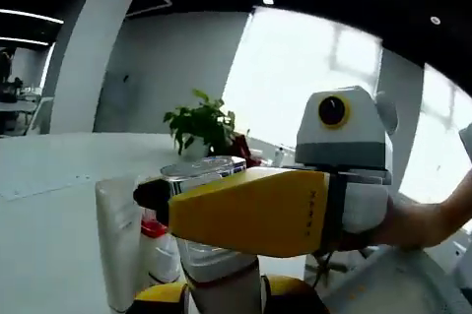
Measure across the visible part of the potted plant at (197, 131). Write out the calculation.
True size ~ 27.3 cm
Edges: (179, 148), (221, 111)
Size in the image = sqrt((221 - 179)**2 + (148 - 111)**2) = 56 px
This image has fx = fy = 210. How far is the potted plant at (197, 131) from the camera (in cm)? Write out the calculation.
Distance from the camera = focal length * true size / size in the image = 210 * 27.3 / 56 = 102.4 cm
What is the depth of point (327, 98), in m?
0.138
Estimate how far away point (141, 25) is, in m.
2.513
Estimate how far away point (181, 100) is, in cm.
257.1
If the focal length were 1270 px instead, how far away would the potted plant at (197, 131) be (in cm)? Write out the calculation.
Distance from the camera = focal length * true size / size in the image = 1270 * 27.3 / 56 = 619.1 cm
